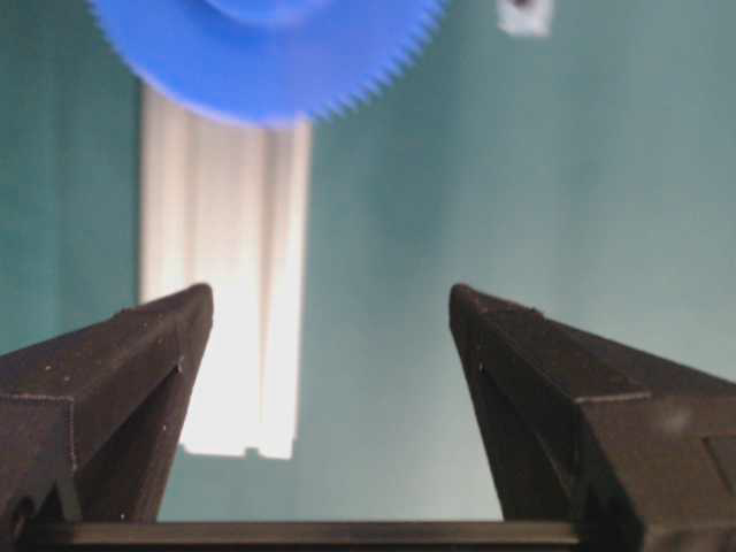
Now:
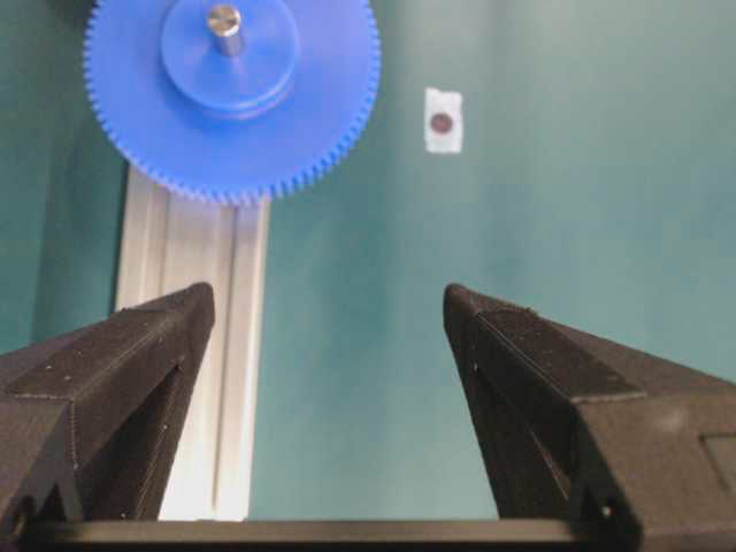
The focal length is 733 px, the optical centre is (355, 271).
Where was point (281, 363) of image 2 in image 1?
[331, 294]
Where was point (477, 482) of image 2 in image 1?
hidden
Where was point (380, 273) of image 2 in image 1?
[442, 189]
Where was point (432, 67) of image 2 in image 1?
out of view
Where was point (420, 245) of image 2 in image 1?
[491, 155]
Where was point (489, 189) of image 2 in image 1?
[578, 82]
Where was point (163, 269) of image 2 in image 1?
[194, 196]
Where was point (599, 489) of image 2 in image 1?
on the gripper
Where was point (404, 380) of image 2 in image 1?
hidden
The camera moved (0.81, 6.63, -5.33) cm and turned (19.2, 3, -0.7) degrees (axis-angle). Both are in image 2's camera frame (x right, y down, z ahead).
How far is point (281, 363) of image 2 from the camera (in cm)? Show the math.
Match in image 1: (331, 294)
Lens distortion: small
With the camera's turn undone = (331, 294) rotated by (-19.2, -3, 0.7) degrees = (287, 552)
Disparity in y = 552 − 363 = 189 px
Pixels from centre = 552 − 271 = 281 px
Depth = (focal length × move down − pixels from centre × move ahead) / disparity = (733 × 6.63 − 281 × (-5.33)) / 189 = (4859.79 − (-1497.73)) / 189 = 6357.52 / 189 = 33.6 cm
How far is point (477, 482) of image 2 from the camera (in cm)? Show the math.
Match in image 1: hidden, so can't triangulate
Depth by eye ≈ 33.0 cm
